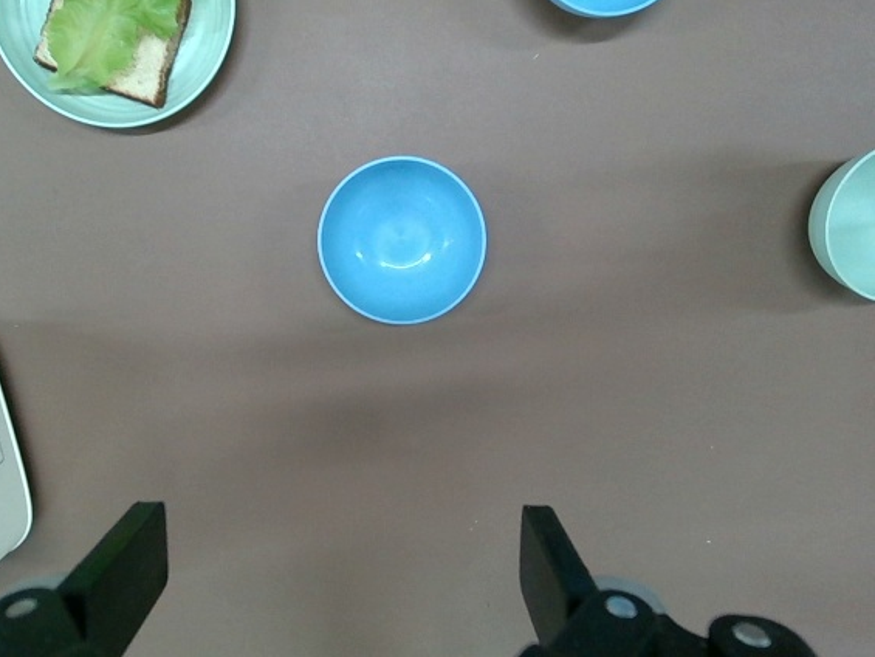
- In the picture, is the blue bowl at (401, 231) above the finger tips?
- yes
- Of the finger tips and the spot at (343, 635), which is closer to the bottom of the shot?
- the spot at (343, 635)
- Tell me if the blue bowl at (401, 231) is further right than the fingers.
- yes
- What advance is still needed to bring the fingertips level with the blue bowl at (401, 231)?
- about 367 mm
